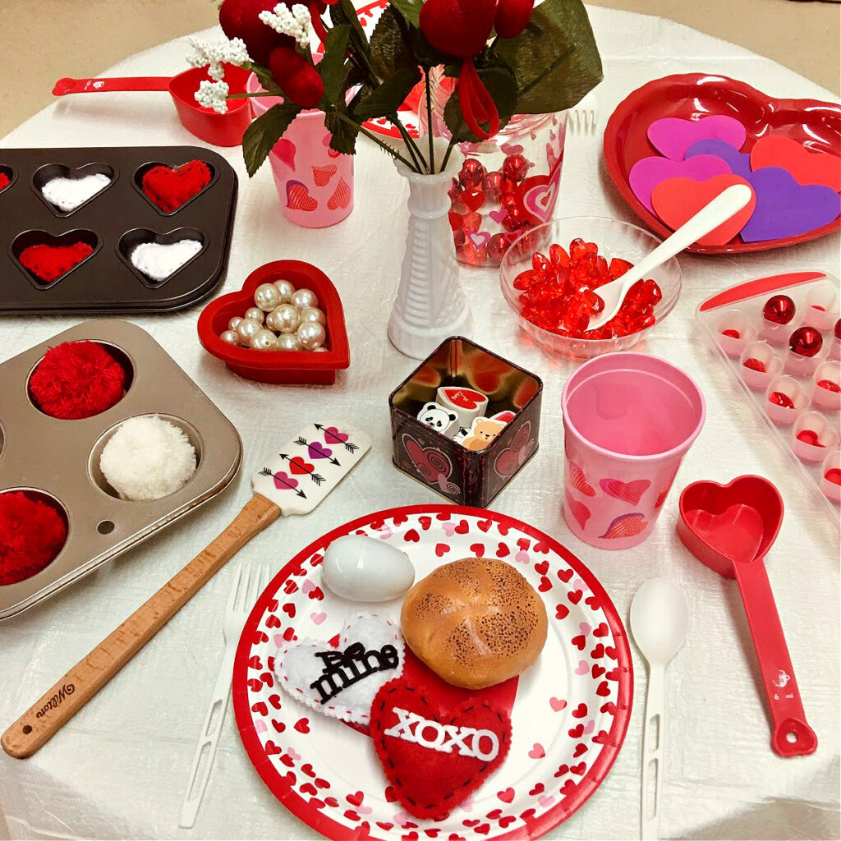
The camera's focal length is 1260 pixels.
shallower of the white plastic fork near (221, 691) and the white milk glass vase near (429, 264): The white plastic fork
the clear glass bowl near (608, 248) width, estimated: 0.123 m
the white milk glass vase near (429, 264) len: 0.138 m
